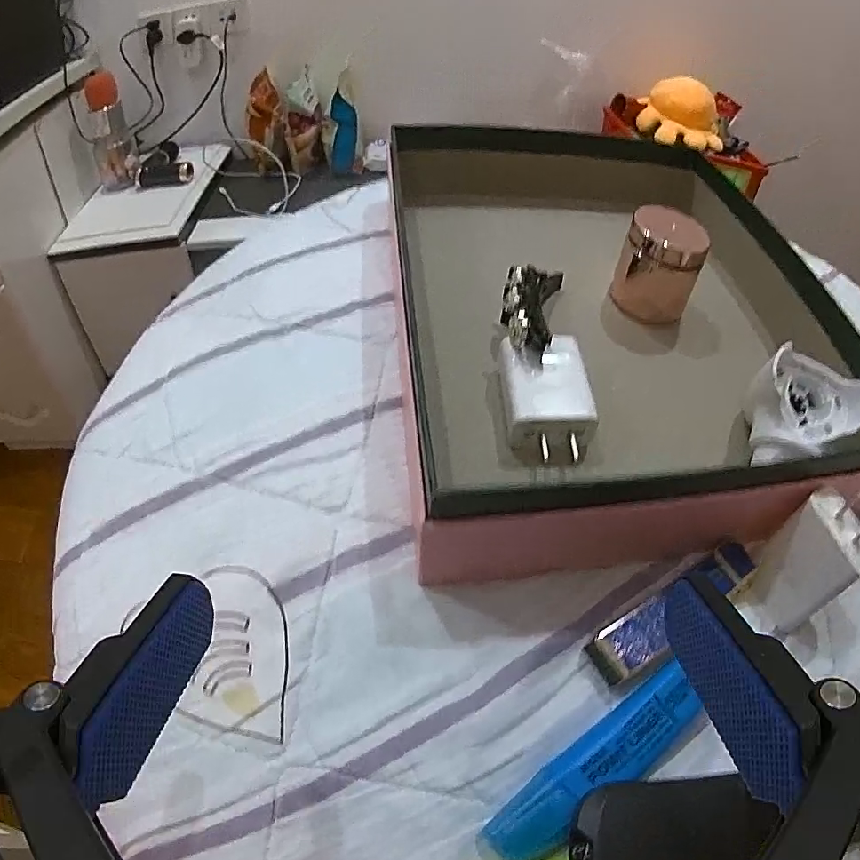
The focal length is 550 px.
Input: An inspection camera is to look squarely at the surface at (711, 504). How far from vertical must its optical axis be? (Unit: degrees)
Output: about 85 deg
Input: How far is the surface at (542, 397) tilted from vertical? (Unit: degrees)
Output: about 86 deg
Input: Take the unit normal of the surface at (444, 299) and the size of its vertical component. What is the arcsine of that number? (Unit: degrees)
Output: about 89 deg
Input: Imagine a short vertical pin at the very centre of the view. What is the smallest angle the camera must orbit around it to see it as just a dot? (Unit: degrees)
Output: about 38 deg
